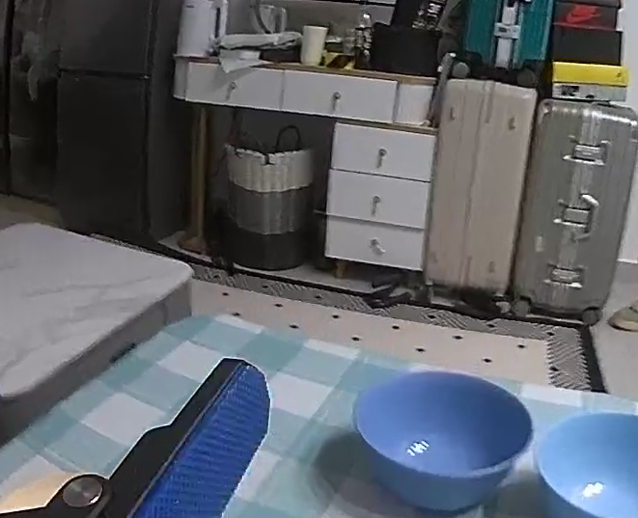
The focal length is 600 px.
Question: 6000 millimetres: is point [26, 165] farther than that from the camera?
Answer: nope

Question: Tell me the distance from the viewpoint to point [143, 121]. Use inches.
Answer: 85.4

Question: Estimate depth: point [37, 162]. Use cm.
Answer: 254.2

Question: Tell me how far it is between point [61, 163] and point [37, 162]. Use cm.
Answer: 25.9

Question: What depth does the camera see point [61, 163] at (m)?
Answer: 2.391

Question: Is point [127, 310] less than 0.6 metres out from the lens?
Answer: nope

